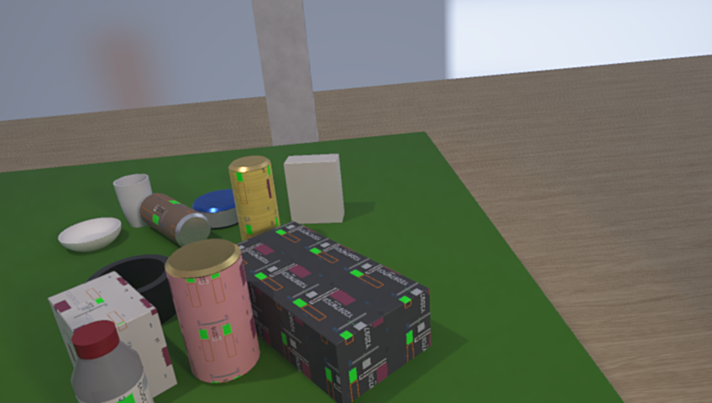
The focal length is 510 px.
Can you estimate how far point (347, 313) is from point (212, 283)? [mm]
118

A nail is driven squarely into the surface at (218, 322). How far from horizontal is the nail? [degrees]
0

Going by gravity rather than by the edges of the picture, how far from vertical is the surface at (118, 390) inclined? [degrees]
0

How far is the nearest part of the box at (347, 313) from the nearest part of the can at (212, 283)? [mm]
11

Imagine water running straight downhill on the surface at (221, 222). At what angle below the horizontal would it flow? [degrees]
89

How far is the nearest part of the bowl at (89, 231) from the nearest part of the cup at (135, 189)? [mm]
16

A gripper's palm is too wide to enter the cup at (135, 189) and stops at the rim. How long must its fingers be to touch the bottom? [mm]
71

